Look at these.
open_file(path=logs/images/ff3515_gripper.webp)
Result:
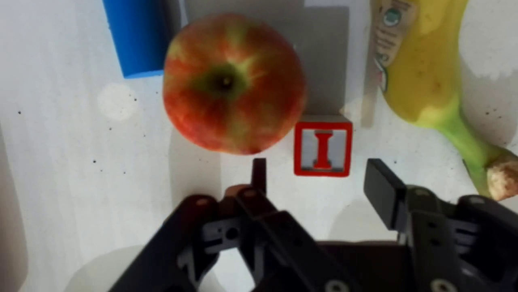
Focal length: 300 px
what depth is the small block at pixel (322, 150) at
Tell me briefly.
150mm, roughly.
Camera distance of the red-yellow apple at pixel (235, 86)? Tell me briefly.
The depth is 130mm.
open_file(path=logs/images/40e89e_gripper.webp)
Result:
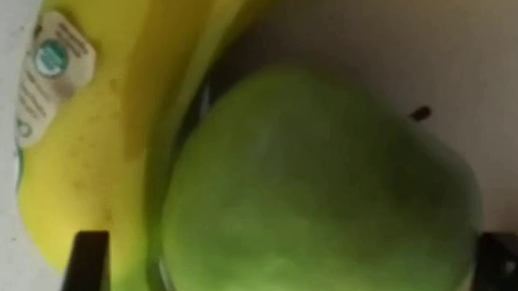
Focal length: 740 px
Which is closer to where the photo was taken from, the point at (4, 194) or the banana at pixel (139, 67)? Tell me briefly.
It looks like the banana at pixel (139, 67) is nearer.
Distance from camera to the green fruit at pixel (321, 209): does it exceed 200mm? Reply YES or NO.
NO
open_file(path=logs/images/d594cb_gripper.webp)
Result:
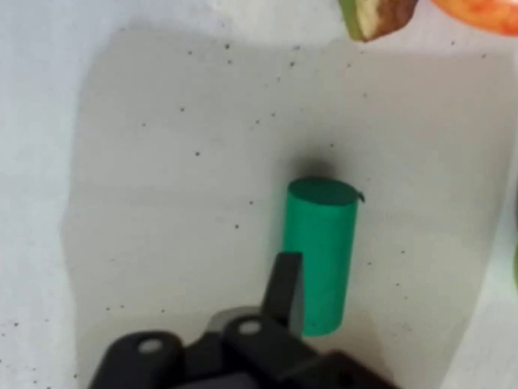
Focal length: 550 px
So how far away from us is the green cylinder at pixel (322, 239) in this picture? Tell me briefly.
Estimated at 213mm.
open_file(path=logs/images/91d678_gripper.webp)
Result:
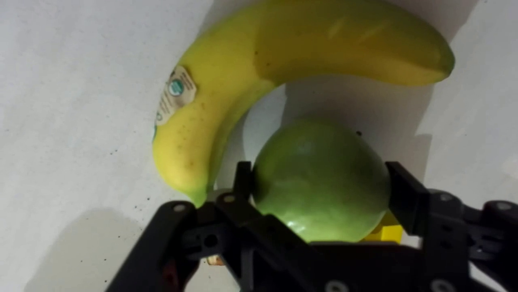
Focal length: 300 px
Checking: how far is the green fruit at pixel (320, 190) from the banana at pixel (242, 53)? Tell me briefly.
Around 73mm, point to point.
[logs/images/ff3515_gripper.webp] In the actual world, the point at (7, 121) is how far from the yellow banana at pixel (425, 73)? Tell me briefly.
It comes to 259mm.
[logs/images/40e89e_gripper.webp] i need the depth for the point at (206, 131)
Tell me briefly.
Maybe 170mm.
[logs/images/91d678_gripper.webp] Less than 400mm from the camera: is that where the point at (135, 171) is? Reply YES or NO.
YES
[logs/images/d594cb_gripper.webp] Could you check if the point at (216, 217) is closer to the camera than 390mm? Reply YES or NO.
YES
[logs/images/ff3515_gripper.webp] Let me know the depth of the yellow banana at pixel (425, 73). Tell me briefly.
Roughly 139mm.
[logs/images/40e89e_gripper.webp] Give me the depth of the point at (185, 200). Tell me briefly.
Maybe 166mm.
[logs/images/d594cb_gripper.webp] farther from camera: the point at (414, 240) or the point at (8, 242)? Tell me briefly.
It's the point at (414, 240).
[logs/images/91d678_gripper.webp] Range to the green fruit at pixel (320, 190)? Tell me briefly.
The green fruit at pixel (320, 190) sits about 138mm away.
